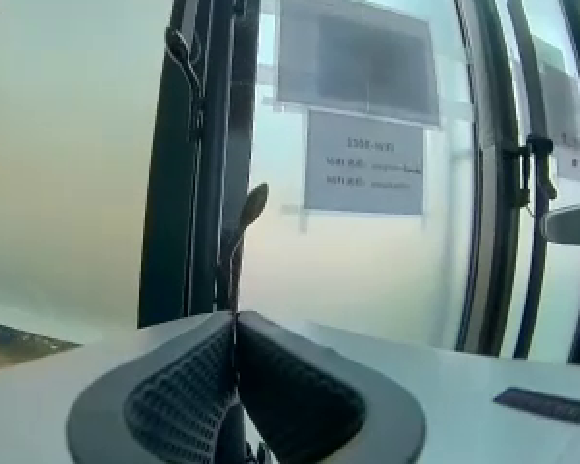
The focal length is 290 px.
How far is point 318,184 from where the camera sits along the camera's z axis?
59.0 centimetres

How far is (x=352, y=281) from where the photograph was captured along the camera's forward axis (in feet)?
2.108

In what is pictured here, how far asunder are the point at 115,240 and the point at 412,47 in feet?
2.676

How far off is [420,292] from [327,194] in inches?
13.55

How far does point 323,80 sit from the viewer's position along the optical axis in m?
0.571

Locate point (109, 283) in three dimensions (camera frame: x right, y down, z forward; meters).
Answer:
(-0.338, 0.111, 0.497)

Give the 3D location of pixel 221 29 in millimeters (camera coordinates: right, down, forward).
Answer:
(-56, -181, 217)

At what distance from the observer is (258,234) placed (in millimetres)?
567

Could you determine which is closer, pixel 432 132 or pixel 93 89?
pixel 93 89

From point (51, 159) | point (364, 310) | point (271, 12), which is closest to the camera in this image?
point (51, 159)

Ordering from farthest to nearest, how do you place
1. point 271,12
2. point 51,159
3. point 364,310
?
1. point 364,310
2. point 271,12
3. point 51,159

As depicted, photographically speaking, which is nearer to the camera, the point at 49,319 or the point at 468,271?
the point at 49,319

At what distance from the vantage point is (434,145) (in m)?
0.674

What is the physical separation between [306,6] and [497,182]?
0.599 m

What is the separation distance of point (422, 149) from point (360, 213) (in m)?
0.224

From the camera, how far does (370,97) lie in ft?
1.991

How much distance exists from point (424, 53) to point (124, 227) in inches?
31.90

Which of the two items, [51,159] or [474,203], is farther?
[474,203]

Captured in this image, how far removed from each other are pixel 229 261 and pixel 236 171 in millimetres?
316

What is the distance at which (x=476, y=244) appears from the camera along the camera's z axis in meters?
0.718

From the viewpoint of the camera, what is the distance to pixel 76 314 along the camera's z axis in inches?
19.21

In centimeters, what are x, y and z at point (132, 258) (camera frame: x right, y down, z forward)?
(-29.1, 5.8, 50.1)

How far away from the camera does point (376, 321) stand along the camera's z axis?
2.225 ft
